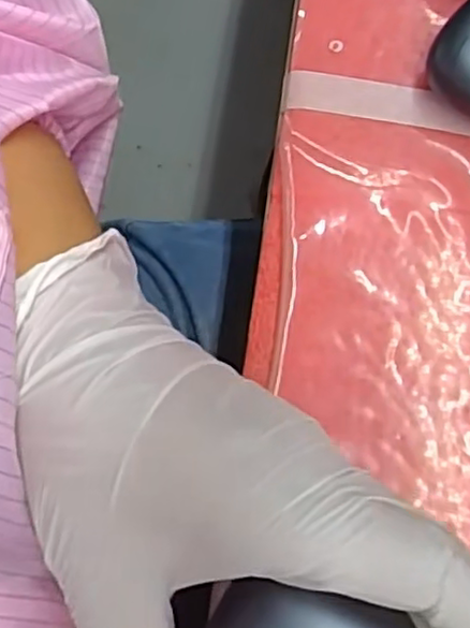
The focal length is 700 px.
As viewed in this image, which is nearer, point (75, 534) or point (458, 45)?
point (75, 534)

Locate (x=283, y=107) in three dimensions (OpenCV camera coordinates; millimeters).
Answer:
(22, -93, 309)

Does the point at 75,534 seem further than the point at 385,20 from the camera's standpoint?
No

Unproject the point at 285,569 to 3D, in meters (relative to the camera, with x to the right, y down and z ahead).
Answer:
(0.012, 0.056, 0.165)

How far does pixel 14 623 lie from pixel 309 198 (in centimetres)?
18.1

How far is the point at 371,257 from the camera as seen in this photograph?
0.934 feet

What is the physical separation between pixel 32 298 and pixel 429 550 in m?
0.118

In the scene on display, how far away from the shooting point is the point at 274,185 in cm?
29.9

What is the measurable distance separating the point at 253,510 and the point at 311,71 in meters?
0.211

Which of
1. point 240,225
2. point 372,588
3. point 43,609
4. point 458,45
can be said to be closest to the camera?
point 372,588

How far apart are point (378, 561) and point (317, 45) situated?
0.753 feet

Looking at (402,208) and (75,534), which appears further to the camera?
(402,208)

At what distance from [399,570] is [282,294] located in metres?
0.141

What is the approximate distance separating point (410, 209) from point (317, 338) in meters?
0.067

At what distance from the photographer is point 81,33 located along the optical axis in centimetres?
25.4

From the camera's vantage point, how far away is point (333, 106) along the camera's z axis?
302mm

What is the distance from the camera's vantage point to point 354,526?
0.540ft

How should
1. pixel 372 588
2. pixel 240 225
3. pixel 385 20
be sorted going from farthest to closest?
pixel 240 225 → pixel 385 20 → pixel 372 588

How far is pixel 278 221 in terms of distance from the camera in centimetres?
29.5

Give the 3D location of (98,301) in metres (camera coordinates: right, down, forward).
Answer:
(-0.038, -0.004, 0.202)

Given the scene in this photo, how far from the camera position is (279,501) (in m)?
0.166

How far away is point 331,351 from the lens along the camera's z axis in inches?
11.02

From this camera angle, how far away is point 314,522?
0.164m
